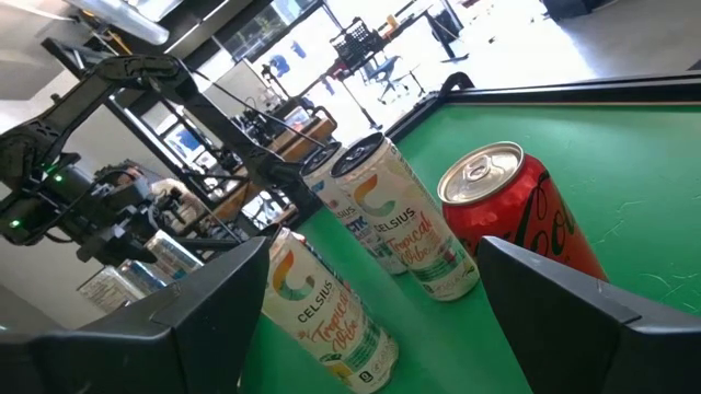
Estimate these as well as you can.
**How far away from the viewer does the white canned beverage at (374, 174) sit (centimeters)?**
27.0cm

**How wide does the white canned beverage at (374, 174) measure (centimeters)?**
5.1cm

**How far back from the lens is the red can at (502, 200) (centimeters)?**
19.1cm

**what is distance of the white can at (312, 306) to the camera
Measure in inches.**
9.8in

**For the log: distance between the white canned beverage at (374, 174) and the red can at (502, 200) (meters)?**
0.103m

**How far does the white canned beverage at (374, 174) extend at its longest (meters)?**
0.167m

